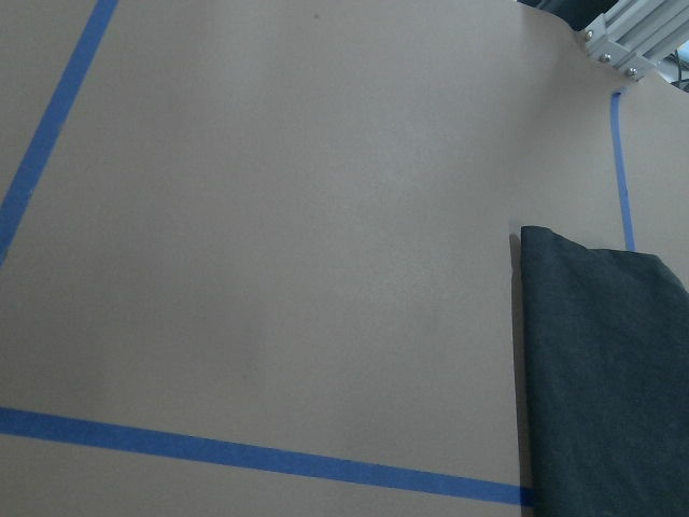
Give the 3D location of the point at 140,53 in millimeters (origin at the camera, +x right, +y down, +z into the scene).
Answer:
(-116, -118, 284)

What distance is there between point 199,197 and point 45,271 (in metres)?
0.081

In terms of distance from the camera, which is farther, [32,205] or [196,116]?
[196,116]

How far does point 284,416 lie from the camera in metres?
0.245

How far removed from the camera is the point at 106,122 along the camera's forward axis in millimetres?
262

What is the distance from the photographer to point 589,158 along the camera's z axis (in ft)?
1.340

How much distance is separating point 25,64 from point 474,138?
0.281 m

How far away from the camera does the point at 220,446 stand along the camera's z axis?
9.04 inches

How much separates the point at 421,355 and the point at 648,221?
0.832 feet

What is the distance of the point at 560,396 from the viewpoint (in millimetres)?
303

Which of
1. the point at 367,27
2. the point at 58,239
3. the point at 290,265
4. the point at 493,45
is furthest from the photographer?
the point at 493,45

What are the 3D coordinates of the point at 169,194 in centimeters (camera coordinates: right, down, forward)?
(-9.2, -3.5, 26.2)

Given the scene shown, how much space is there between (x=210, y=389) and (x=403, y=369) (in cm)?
10.5

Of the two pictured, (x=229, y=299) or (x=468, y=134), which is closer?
(x=229, y=299)

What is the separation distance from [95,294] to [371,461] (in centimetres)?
15.7

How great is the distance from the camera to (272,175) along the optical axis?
290 mm

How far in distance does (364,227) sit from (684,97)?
0.416 m

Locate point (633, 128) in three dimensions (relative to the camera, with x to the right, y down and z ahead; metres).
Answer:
(0.260, -0.120, 0.450)

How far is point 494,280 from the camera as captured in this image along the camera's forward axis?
1.064 ft

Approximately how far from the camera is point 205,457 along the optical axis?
0.226 m

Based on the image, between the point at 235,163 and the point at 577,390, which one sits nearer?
the point at 235,163

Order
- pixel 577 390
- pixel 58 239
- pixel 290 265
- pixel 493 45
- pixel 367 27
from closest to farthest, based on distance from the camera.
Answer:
pixel 58 239
pixel 290 265
pixel 577 390
pixel 367 27
pixel 493 45

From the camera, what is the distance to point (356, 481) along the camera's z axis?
24.8cm
